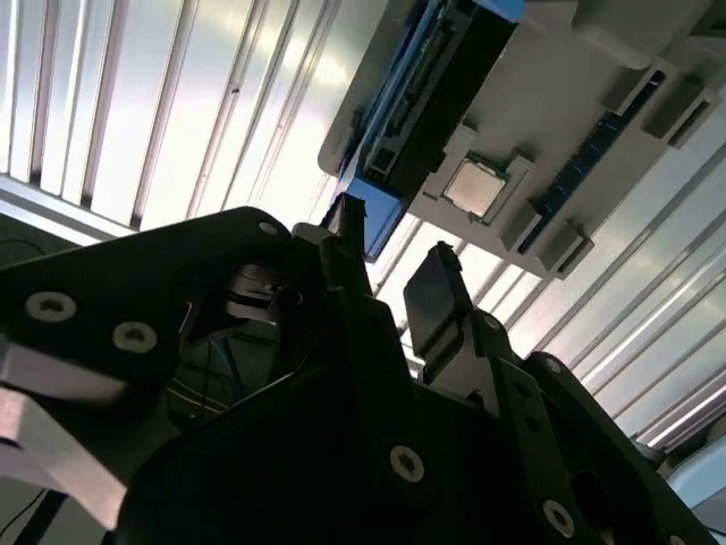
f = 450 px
<question>How far does point (393, 459) lie from the point of view of this shot?</question>
<answer>6.7 centimeters</answer>
<question>Depth of the disk at (414, 108) from the viewer?</question>
<answer>15.6 centimeters</answer>
<question>What distance is point (23, 24) from the camera at?</question>
<answer>28.6 centimeters</answer>
<question>Could you estimate how far point (619, 128) is from the camera?</question>
<answer>27.2 centimeters</answer>
<question>the camera and point (464, 32) less than 11 centimeters apart? Write 1 for yes and 0 for no.</question>
<answer>0</answer>
<question>How far is the disk at (414, 108) from point (283, 279)?</question>
<answer>8.4 centimeters</answer>
